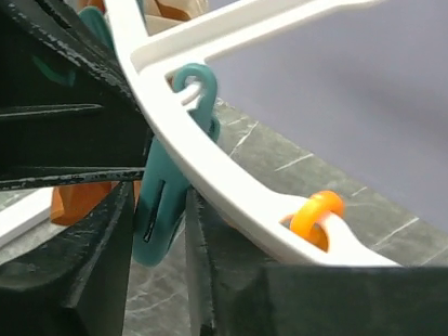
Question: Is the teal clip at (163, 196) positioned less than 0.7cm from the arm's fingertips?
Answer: no

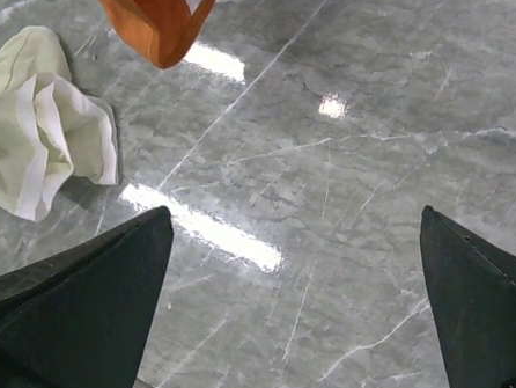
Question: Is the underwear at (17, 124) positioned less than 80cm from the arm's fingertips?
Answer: yes

